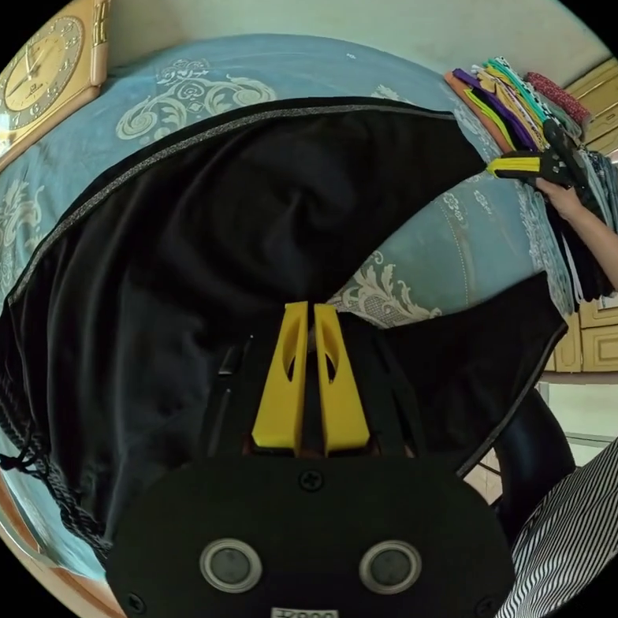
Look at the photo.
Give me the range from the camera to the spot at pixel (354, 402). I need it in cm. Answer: That's 7.1 cm.
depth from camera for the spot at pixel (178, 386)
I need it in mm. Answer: I'd say 145 mm.
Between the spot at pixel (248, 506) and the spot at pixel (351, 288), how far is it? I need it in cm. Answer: 17.2 cm or so.
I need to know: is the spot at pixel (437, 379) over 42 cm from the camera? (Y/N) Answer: N
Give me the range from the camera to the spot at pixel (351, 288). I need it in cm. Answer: Depth: 19.0 cm.
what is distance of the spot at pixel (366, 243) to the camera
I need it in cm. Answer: Roughly 19.6 cm from the viewpoint.
